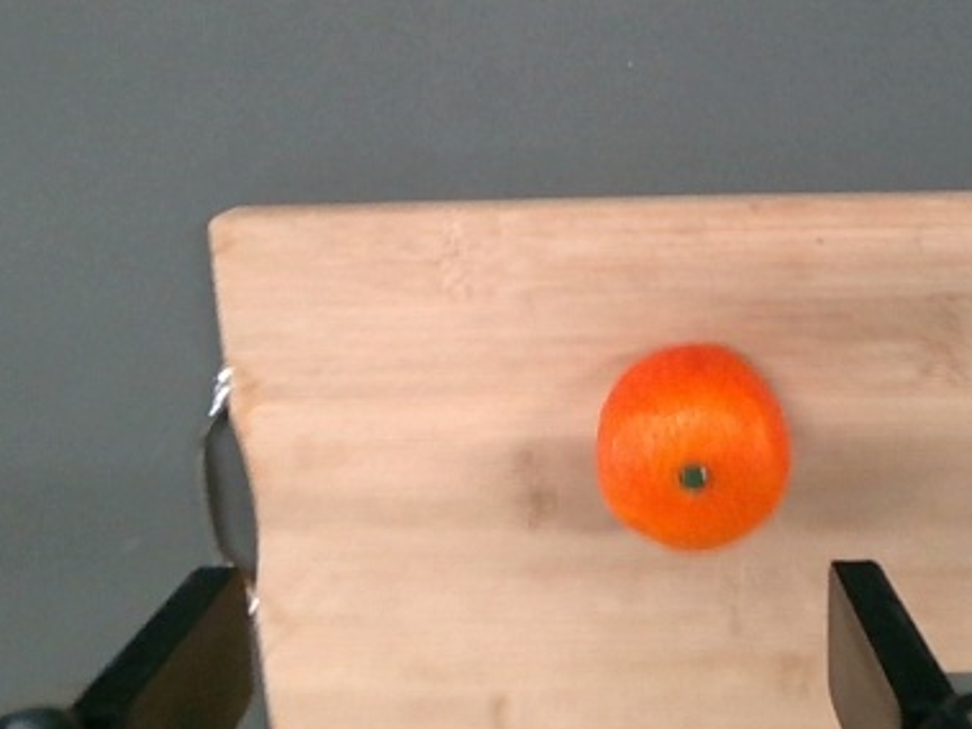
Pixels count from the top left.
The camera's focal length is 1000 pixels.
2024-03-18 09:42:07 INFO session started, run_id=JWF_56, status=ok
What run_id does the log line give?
The run_id in the log line is JWF_56.

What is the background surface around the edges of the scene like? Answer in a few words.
A plain grey surface

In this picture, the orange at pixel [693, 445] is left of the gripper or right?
right

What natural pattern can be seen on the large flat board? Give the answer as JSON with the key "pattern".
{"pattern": "wood grain with faint horizontal streaks"}

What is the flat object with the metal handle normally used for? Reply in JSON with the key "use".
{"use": "cutting and preparing food"}

